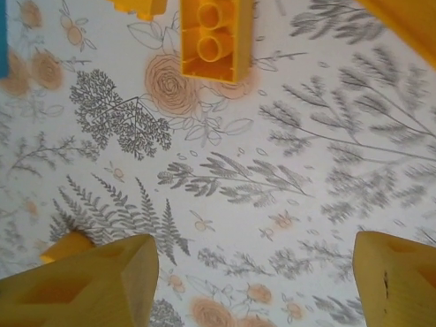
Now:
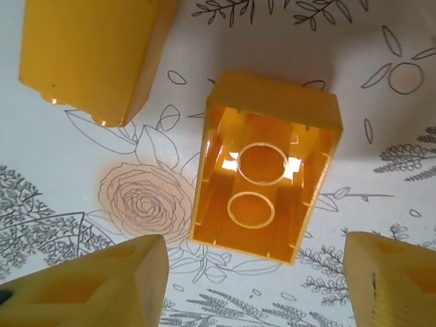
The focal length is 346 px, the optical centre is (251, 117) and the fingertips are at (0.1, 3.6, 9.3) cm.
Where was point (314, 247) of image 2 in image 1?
[269, 103]
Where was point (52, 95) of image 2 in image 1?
[119, 3]
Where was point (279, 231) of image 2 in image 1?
[225, 61]
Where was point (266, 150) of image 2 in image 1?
[211, 7]
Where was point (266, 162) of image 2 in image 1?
[212, 14]
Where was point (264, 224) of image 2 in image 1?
[217, 58]
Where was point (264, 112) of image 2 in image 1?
out of view
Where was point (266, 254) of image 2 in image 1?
[219, 77]
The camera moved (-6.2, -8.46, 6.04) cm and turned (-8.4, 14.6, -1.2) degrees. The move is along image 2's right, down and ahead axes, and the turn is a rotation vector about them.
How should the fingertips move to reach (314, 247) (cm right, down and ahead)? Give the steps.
In image 1: (269, 103)
Lens distortion: small
Without the rotation = (269, 103) rotated by (8.4, -14.6, 1.2) degrees = (180, 50)
Parallax in y = 50 - 247 = -197 px
Pixels from centre = 50 - 117 = -67 px
Depth = (focal length × move down - pixels from centre × move ahead) / parallax = (346 × (-8.46) - (-67) × 6.04) / (-197) = (-2927.16 - (-404.68)) / (-197) = -2522.48 / (-197) = 12.8 cm
Right of the camera = (x - centre x) × depth / focal length = (314 - 251) × 12.8 / 346 = 2.3 cm
Down from the camera = (y - centre y) × depth / focal length = (247 - 117) × 12.8 / 346 = 4.8 cm
From the fingertips = (right, down, depth) - fingertips = (2.3, 4.8, 12.8) - (0.1, 3.6, 9.3) = (2.2, 1.2, 3.5) cm
Would closing now pinch that exact spot? no
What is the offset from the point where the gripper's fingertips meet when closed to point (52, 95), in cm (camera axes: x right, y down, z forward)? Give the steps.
In image 1: (119, 3)
Lens distortion: small
Without the rotation = (119, 3) rotated by (8.4, -14.6, 1.2) degrees = (-7, -84)
Parallax in y = -84 - 95 = -179 px
Pixels from centre = -84 - 117 = -201 px
Depth = (focal length × move down - pixels from centre × move ahead) / parallax = (346 × (-8.46) - (-201) × 6.04) / (-179) = (-2927.16 - (-1214.04)) / (-179) = -1713.12 / (-179) = 9.6 cm
Right of the camera = (x - centre x) × depth / focal length = (52 - 251) × 9.6 / 346 = -5.5 cm
Down from the camera = (y - centre y) × depth / focal length = (95 - 117) × 9.6 / 346 = -0.6 cm
From the fingertips = (right, down, depth) - fingertips = (-5.5, -0.6, 9.6) - (0.1, 3.6, 9.3) = (-5.6, -4.2, 0.3) cm
Would closing now pinch that exact spot? no
